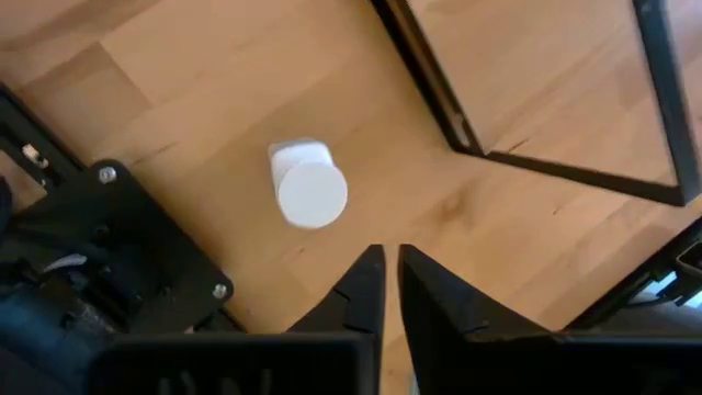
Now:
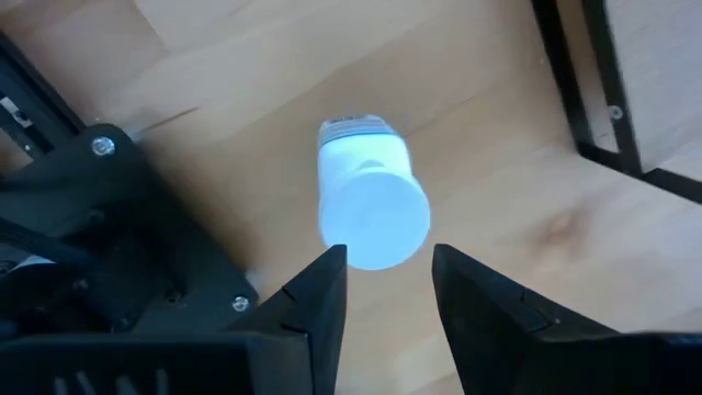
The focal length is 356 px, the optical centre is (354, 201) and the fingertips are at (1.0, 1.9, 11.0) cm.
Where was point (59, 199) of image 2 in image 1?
[71, 219]
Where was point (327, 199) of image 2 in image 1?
[282, 188]
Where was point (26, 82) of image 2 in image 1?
[42, 134]
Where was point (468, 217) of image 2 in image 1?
[385, 208]
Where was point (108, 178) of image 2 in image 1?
[111, 200]
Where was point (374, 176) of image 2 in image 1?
[312, 166]
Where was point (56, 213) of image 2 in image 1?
[69, 231]
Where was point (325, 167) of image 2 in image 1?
[277, 168]
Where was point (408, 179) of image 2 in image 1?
[333, 167]
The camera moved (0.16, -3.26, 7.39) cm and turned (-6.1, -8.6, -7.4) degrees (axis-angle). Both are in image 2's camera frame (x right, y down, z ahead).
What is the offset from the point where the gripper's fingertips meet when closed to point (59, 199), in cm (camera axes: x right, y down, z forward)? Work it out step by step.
Same point in image 1: (71, 219)
Lens distortion: small
Corrected for the turn = (71, 219) rotated by (6.1, 8.6, 7.4) degrees = (151, 151)
Parallax in x = 151 - 59 = 92 px
Pixels from centre = 151 - 354 = -203 px
Depth = (focal length * move right - pixels from centre * move ahead) / parallax = (356 * 0.16 - (-203) * 7.39) / 92 = (56.96 - (-1500.17)) / 92 = 1557.13 / 92 = 16.9 cm
Right of the camera: about -14.2 cm
Down from the camera: about -0.1 cm
Offset = (right, down, depth) - fingertips = (-14.2, -0.1, 16.9) - (1.0, 1.9, 11.0) = (-15.2, -2.0, 5.9) cm
Is that point where the fingertips would close? no
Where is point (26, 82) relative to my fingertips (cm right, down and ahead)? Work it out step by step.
Same point in image 1: (42, 134)
Lens distortion: small
Corrected for the turn = (42, 134) rotated by (6.1, 8.6, 7.4) degrees = (131, 70)
Parallax in x = 131 - 26 = 105 px
Pixels from centre = 131 - 354 = -223 px
Depth = (focal length * move right - pixels from centre * move ahead) / parallax = (356 * 0.16 - (-223) * 7.39) / 105 = (56.96 - (-1647.97)) / 105 = 1704.93 / 105 = 16.2 cm
Right of the camera: about -15.1 cm
Down from the camera: about -5.5 cm
Offset = (right, down, depth) - fingertips = (-15.1, -5.5, 16.2) - (1.0, 1.9, 11.0) = (-16.1, -7.4, 5.2) cm
Is that point where the fingertips would close? no
